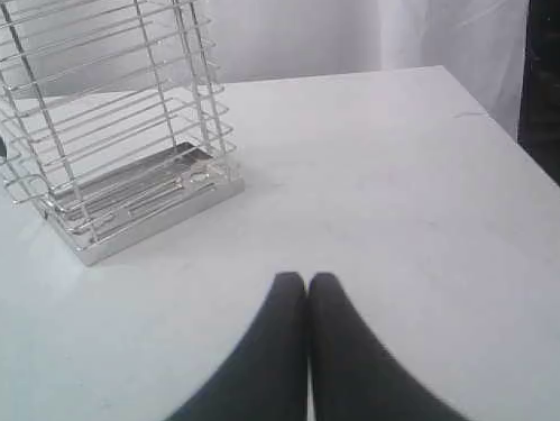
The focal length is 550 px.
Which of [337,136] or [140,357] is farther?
[337,136]

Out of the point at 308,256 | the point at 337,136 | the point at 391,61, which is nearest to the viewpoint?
the point at 308,256

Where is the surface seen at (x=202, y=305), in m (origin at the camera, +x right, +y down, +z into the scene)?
(-0.052, 0.064, 0.385)

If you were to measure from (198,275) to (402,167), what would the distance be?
22.6 cm

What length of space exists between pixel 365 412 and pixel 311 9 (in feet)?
2.323

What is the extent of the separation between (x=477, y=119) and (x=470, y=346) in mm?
332

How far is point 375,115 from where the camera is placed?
24.48 inches

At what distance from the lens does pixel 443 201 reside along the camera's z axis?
470mm

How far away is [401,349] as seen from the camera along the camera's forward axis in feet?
1.121

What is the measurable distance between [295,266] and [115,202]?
0.176m

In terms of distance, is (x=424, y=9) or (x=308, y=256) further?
(x=424, y=9)

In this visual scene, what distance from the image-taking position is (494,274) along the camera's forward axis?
39.2cm

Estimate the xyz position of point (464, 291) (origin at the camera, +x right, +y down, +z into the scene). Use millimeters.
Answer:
(125, 55, 380)

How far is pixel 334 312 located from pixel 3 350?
32.8 cm

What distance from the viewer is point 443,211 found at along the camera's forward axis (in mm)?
458

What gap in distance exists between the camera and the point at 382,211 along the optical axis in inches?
18.21

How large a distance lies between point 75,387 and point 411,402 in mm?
308

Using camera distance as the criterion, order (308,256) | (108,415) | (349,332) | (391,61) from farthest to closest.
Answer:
(391,61), (308,256), (108,415), (349,332)

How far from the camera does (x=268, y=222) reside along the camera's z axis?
18.06 inches

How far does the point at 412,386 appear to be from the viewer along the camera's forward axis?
7.5 cm

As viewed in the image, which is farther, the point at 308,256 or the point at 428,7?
the point at 428,7

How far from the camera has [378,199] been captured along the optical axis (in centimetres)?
47.9

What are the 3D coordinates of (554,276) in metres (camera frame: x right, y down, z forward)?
(0.191, 0.046, 0.387)
